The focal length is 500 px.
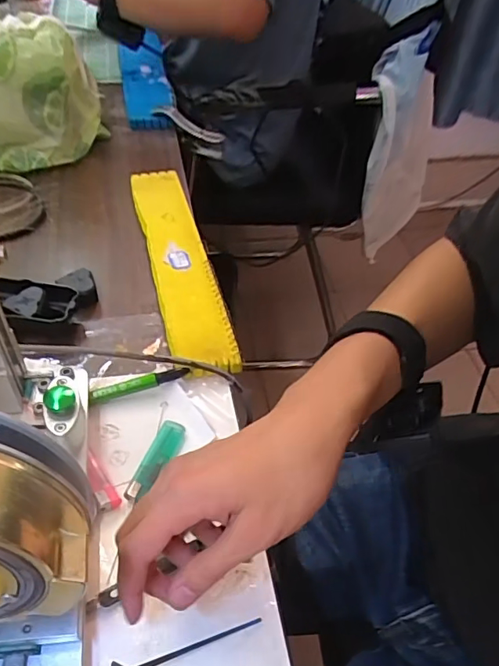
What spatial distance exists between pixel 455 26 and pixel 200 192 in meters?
0.853

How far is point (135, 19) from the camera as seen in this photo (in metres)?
0.889

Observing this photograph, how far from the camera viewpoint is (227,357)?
464mm

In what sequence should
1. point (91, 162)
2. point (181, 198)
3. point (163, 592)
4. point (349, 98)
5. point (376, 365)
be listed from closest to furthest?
point (163, 592)
point (376, 365)
point (181, 198)
point (91, 162)
point (349, 98)

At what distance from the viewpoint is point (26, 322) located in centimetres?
46.0

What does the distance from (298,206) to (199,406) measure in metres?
0.810

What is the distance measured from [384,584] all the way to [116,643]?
254mm

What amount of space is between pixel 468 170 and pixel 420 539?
1.676 metres

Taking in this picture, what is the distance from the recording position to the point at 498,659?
35.7 cm

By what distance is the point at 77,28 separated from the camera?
1.073 m

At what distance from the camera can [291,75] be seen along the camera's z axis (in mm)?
1120

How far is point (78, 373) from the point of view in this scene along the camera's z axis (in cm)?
41.7

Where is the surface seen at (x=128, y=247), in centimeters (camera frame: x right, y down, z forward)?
(-14.6, -8.1, 61.6)

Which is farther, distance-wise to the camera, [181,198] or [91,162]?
[91,162]

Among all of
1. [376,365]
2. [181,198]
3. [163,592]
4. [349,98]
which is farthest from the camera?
[349,98]

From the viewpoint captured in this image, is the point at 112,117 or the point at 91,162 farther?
the point at 112,117

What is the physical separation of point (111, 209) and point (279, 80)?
0.541m

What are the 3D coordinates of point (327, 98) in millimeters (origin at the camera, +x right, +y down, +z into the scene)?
(115, -362, 1067)

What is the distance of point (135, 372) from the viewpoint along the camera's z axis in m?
0.452

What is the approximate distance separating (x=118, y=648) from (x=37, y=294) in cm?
33.9

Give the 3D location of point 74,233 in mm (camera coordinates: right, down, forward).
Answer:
(-209, -99, 621)

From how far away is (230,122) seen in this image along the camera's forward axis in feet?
3.509
